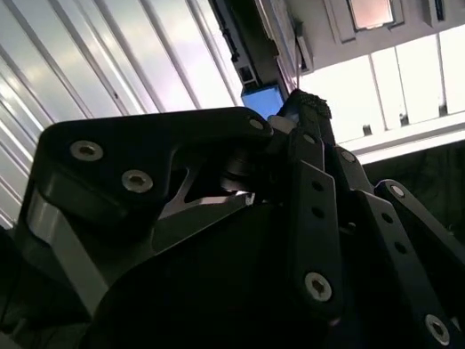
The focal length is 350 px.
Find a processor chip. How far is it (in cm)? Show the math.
Position in the image: (370, 5)
Endpoints: (352, 12), (389, 3)
Size in pixels = √((389 - 352)² + (12 - 3)²) = 38 px
Actual size ≈ 3.1 cm
Depth = focal length × actual size / size in pixels = 350 × 3.1 / 38 = 28.6 cm
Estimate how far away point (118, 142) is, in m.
0.079
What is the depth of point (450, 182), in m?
1.424
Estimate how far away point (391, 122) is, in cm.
37.5
